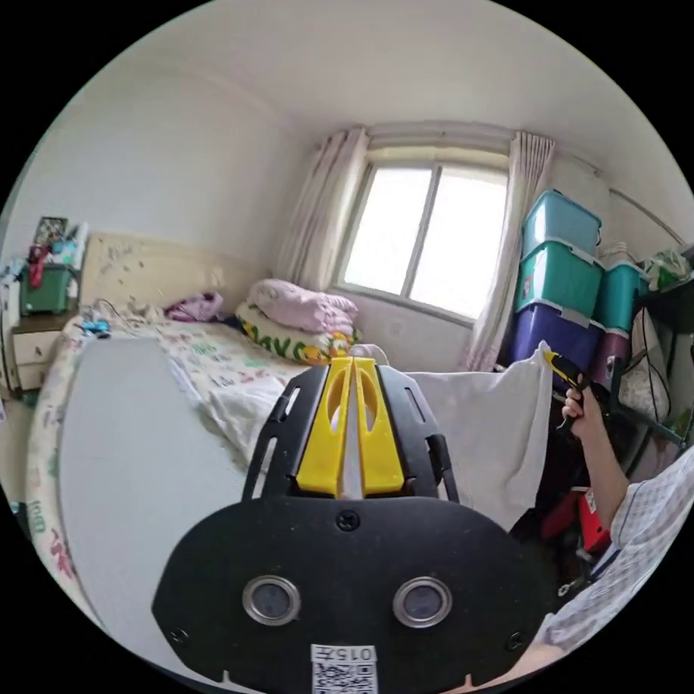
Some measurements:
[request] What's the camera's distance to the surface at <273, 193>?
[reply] roughly 227 centimeters
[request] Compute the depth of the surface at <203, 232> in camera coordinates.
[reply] roughly 180 centimeters
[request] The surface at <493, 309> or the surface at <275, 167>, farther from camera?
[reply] the surface at <275, 167>
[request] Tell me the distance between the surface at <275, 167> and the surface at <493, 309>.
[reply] roughly 298 centimeters
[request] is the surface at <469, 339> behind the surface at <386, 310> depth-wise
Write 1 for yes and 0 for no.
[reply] 0
